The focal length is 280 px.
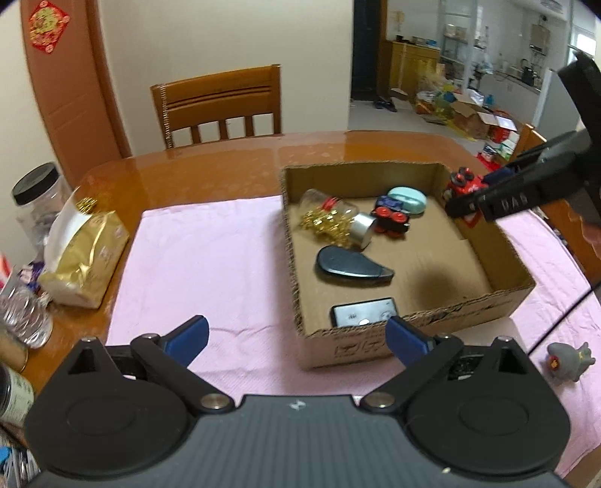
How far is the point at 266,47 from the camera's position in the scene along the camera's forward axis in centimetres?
155.2

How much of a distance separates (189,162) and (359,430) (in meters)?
0.581

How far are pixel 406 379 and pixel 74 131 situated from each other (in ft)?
6.338

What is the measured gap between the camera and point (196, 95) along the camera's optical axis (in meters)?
0.691

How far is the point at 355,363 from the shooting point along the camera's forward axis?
0.252 metres

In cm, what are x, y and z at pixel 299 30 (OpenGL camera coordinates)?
(1.3, 153.1, -148.0)

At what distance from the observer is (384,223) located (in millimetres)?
346

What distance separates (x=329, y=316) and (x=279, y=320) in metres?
0.053

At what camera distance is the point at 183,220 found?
39.7 cm

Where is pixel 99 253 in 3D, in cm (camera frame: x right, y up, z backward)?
(-25.7, -0.1, -29.7)

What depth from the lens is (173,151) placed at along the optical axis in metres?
0.575

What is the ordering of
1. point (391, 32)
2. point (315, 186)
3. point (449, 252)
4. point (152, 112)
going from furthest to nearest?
point (391, 32) → point (152, 112) → point (315, 186) → point (449, 252)

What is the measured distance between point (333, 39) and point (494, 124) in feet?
7.033

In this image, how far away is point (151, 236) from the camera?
375mm

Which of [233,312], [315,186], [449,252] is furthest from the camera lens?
[315,186]

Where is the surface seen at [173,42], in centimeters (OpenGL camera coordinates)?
(-85.8, 145.2, -138.1)

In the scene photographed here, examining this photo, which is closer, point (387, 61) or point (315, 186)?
point (315, 186)

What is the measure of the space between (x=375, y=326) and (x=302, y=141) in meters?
0.485

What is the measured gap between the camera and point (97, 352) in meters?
0.072

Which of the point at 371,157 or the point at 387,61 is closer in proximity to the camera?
the point at 371,157

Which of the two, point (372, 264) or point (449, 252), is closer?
point (372, 264)

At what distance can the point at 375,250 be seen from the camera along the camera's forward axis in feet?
1.101

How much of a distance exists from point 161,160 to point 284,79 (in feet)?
5.308
